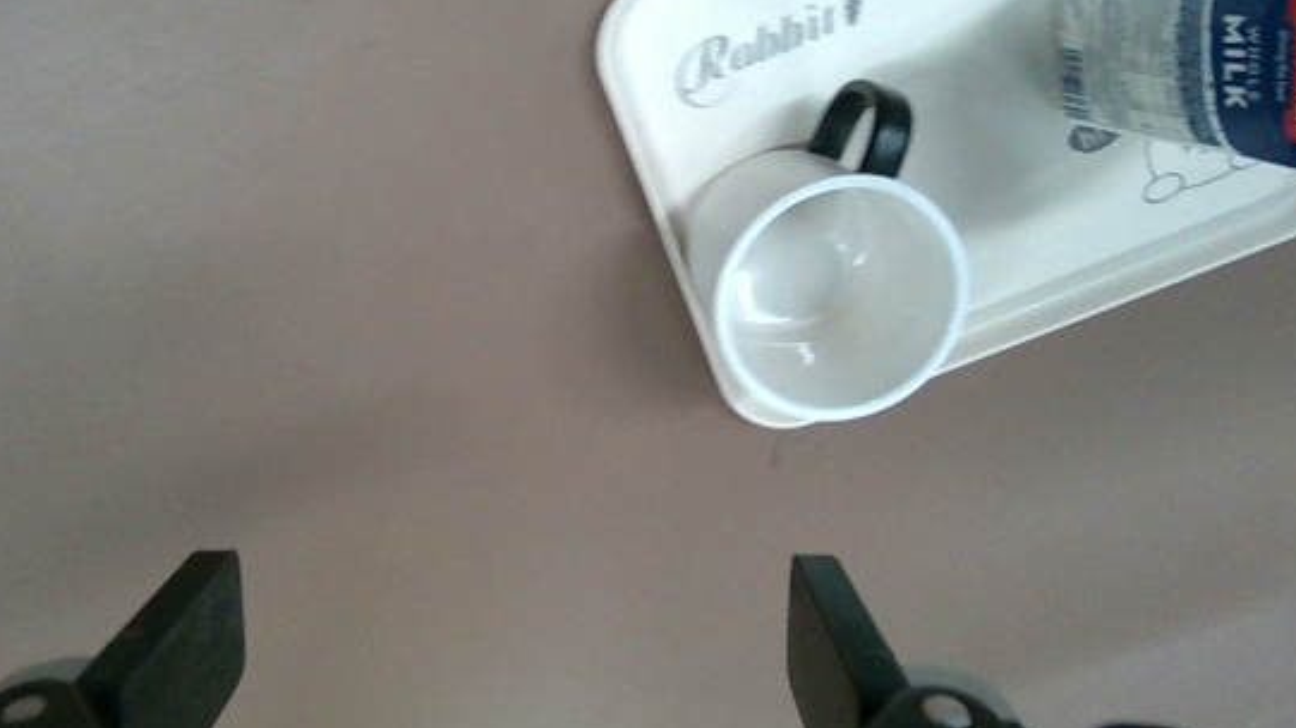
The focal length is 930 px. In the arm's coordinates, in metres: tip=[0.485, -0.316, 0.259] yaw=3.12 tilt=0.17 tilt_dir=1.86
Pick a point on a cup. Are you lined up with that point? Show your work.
Cup: pixel (830, 298)
Where the gripper would land: (518, 247)
Error right in the image ≈ 0.145 m
Error up in the image ≈ -0.029 m
Image right, in the arm's axes = (cos(yaw), sin(yaw)) = (cos(3.12), sin(3.12)) = (-1.000, 0.022)
Image up, in the arm's axes = (-sin(yaw), cos(yaw)) = (-0.022, -1.000)
Move = error right × image right + error up × image up = 0.145 × (-1.000, 0.022) + (-0.029) × (-0.022, -1.000) = (-0.144, 0.032) m
Target = tip + move = (0.485, -0.316) + (-0.144, 0.032) = (0.341, -0.284) m
Distance to move = √((-0.144)² + 0.032²) = 0.148 m
Lined up (within 0.02 m)? 0.148 ≥ 0.02, so no
